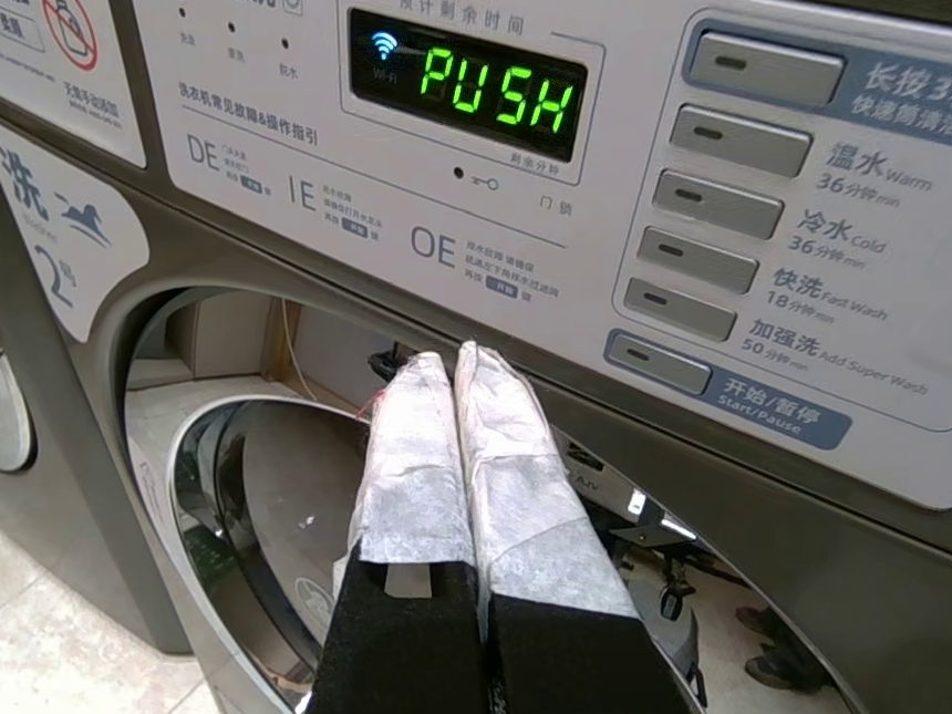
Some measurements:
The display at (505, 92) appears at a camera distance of 18.3 cm.
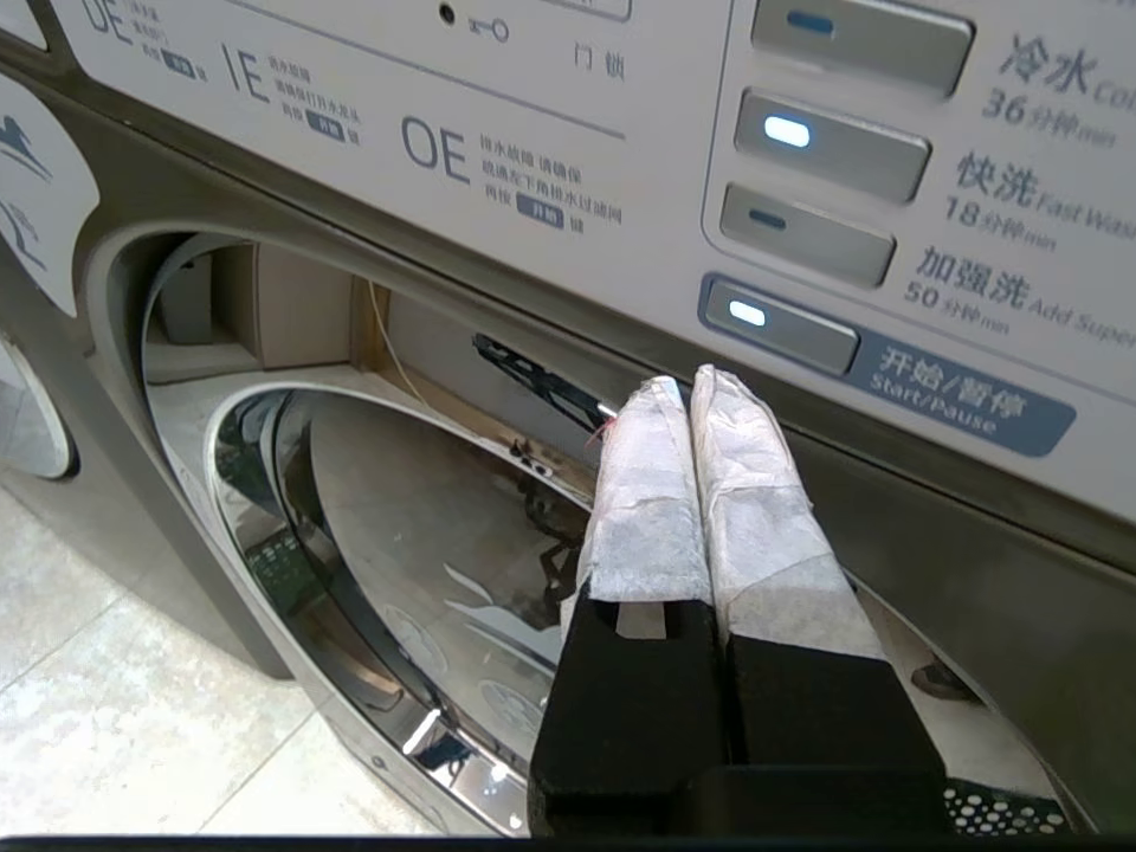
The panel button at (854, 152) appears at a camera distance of 11.2 cm.
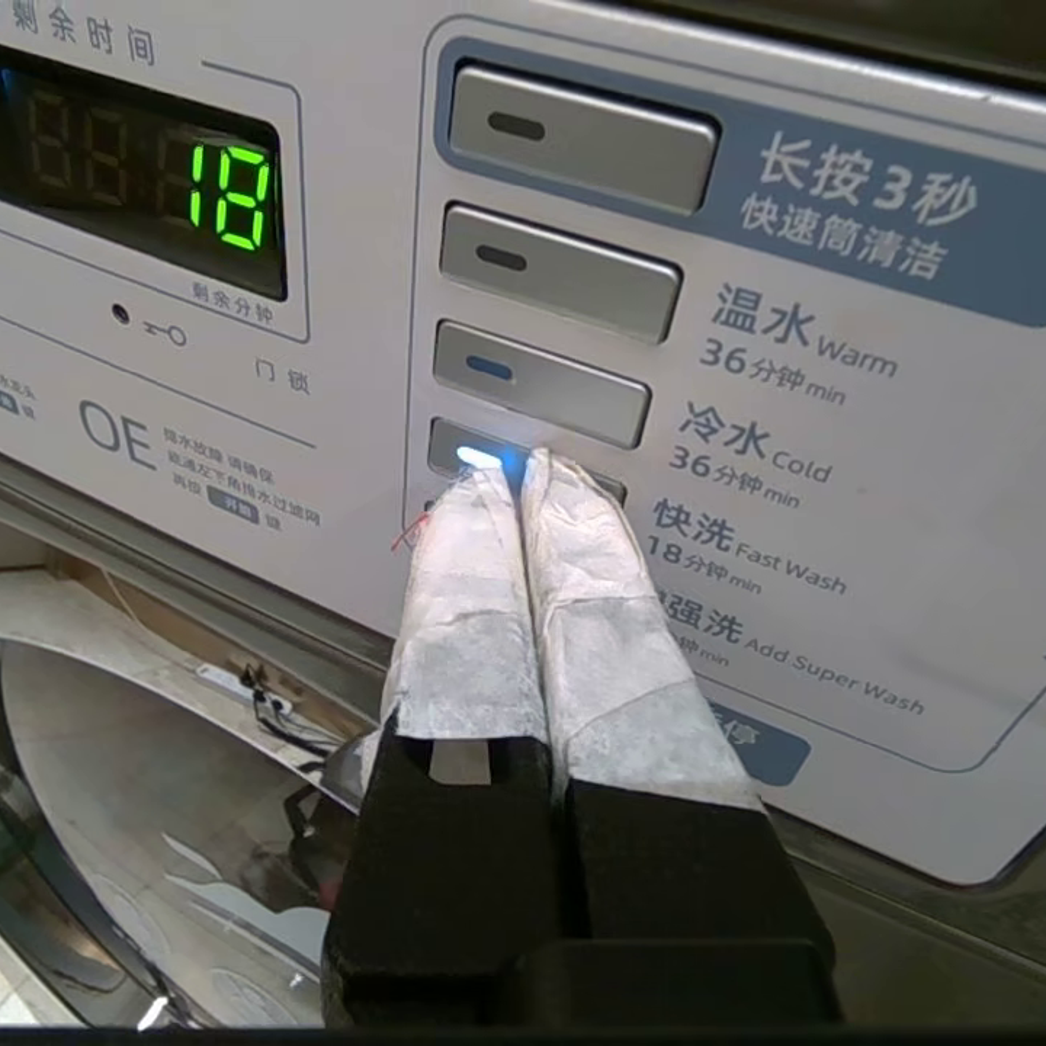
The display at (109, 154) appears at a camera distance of 12.9 cm.
